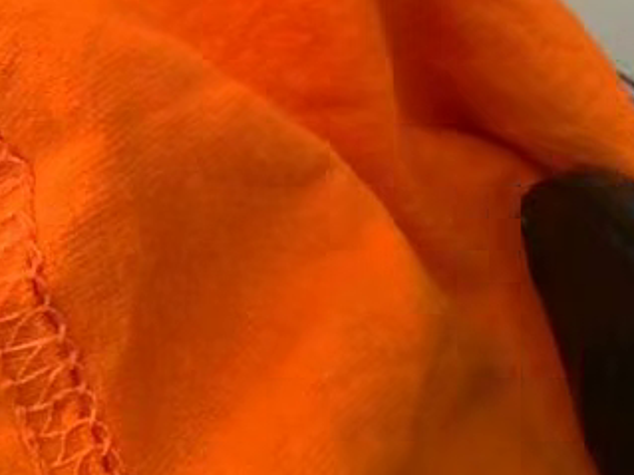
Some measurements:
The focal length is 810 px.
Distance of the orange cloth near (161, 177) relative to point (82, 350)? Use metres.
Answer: My estimate is 0.015 metres.
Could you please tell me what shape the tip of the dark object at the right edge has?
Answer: Its tip is rounded, like the end of a blunt finger.
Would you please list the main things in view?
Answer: Orange stitched fabric and a dark gripper finger
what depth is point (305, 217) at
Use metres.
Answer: The camera is 0.077 metres from point (305, 217).
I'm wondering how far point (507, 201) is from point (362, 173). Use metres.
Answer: About 0.024 metres, straight-line.
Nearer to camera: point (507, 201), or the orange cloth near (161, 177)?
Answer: The orange cloth near (161, 177) is nearer the lens.
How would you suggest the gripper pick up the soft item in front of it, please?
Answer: Pinch a raised fold gently and lift slowly so that the material doesn't slip or snag.
